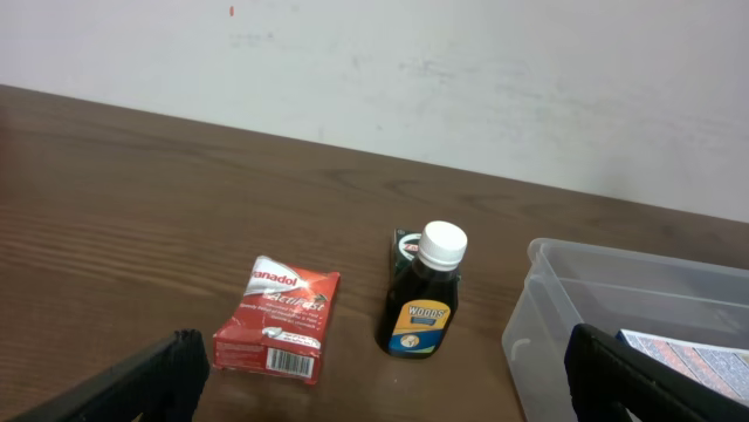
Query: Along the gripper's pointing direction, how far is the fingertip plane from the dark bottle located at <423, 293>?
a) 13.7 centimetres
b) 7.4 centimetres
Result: a
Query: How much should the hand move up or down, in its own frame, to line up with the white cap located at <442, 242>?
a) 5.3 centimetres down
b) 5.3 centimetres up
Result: a
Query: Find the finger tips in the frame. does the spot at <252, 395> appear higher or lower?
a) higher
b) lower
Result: b
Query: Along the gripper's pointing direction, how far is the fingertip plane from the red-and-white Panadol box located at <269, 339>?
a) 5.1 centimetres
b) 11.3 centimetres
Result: b
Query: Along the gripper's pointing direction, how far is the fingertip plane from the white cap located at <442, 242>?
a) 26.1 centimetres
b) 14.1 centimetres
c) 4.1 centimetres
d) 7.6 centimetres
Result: b
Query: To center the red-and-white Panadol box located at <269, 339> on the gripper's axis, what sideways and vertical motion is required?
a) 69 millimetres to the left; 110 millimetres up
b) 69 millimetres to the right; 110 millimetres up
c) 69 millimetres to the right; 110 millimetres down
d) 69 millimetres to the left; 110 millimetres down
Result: d
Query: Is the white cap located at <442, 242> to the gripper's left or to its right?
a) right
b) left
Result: a
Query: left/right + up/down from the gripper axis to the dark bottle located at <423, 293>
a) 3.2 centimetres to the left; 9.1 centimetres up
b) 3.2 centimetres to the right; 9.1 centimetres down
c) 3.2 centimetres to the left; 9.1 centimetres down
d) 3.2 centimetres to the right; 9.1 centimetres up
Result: b
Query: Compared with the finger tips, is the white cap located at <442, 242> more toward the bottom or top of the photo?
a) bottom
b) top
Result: b
